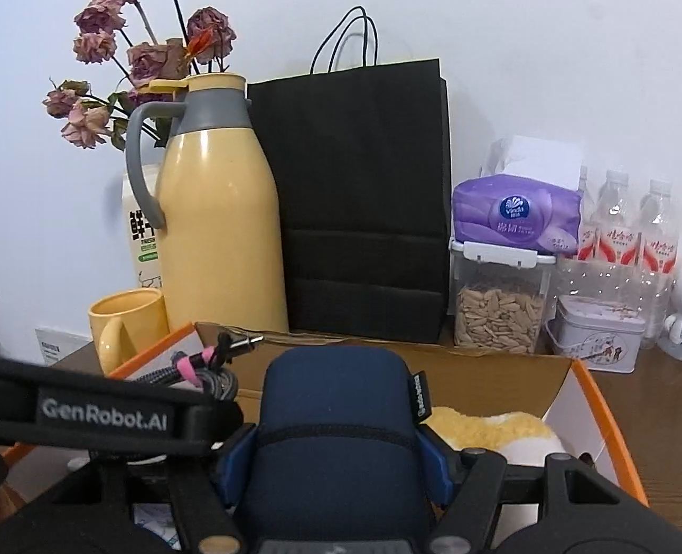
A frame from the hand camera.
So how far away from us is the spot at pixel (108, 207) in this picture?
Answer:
74.7 centimeters
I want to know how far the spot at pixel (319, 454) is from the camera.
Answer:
10.5 centimeters
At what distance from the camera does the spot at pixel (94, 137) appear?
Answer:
44.1 centimeters
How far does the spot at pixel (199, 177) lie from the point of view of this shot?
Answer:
35.1 centimeters
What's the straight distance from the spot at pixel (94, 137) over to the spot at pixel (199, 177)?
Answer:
24.6 centimeters
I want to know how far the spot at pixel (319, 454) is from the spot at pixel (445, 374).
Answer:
19.8 centimeters
